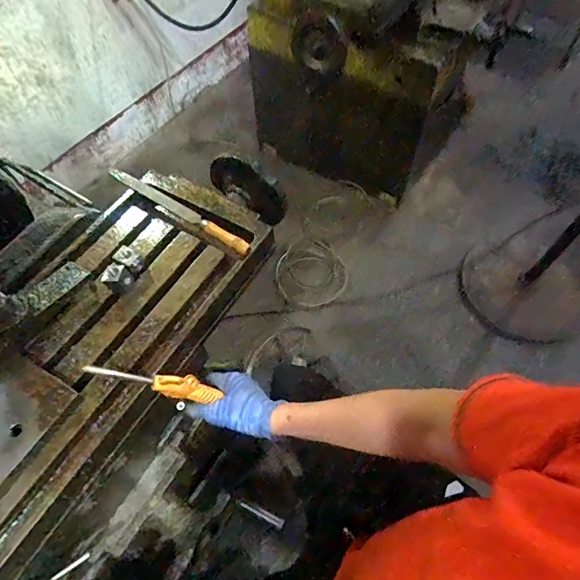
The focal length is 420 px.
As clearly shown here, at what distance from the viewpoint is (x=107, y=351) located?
20.36 inches

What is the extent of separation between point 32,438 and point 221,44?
224.0cm

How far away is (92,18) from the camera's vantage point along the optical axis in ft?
5.042

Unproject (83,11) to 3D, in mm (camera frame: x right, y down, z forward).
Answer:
(-745, -1004, 1498)

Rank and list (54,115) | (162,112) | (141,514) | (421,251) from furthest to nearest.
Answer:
(162,112) > (54,115) > (421,251) > (141,514)

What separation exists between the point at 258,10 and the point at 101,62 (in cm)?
69.3

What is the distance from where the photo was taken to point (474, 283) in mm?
1185

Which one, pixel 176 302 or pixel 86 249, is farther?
pixel 86 249

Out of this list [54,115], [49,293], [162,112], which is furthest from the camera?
[162,112]

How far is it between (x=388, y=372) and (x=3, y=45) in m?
1.625

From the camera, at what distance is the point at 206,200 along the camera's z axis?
0.648 metres

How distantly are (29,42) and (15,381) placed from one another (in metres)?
1.436

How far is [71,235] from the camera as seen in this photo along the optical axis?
605 millimetres

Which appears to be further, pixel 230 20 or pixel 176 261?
pixel 230 20

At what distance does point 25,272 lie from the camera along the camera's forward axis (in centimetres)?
57.6

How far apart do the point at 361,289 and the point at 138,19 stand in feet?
4.525

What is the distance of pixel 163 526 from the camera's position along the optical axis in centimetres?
57.8

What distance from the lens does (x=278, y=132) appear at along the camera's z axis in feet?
5.520

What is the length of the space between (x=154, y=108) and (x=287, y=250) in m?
1.052

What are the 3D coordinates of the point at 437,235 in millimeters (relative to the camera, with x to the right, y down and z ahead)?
(411, -151, 1158)

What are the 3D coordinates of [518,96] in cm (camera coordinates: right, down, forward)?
(25.5, -21.6, 46.3)

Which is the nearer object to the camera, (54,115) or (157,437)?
(157,437)

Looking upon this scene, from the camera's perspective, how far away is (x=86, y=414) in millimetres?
473
